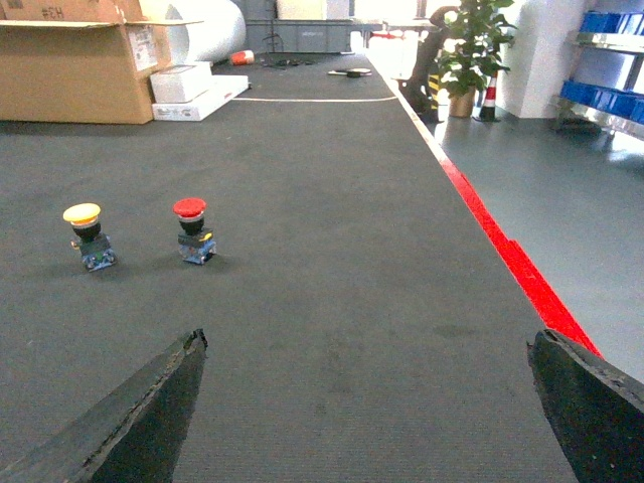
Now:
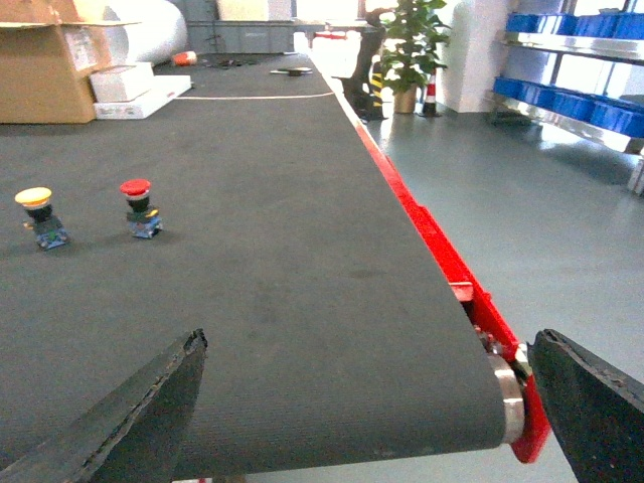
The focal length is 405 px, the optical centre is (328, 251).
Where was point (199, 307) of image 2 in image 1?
[257, 363]
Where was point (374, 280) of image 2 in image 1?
[466, 340]
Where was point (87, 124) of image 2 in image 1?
[144, 125]
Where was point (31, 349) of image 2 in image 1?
[65, 405]
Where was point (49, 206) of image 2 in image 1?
[98, 225]
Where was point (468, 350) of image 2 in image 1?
hidden
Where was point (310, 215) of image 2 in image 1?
[381, 245]
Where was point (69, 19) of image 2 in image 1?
[134, 18]
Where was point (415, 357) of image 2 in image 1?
[532, 466]
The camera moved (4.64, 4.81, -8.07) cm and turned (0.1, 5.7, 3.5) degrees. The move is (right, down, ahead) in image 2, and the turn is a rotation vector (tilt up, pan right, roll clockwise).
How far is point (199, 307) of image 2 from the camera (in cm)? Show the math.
In image 1: (257, 363)
Lens distortion: small
With the camera's turn undone = (257, 363) rotated by (-0.1, -5.7, -3.5) degrees = (222, 372)
Parallax in y = 372 - 307 = 65 px
Pixels from centre = 372 - 251 = 121 px
Depth = (focal length · move down - pixels from centre · move ahead) / parallax = (405 · 4.81 - 121 · (-8.07)) / 65 = (1948.05 - (-976.47)) / 65 = 2924.52 / 65 = 45.0 cm
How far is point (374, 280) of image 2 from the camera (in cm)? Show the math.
In image 1: (466, 340)
Lens distortion: small
With the camera's turn undone = (466, 340) rotated by (-0.1, -5.7, -3.5) degrees = (427, 331)
Parallax in x = 427 - 374 = 53 px
Pixels from centre = 427 - 328 = 99 px
Depth = (focal length · move right - pixels from centre · move ahead) / parallax = (405 · 4.64 - 99 · (-8.07)) / 53 = (1879.2 - (-798.93)) / 53 = 2678.13 / 53 = 50.5 cm
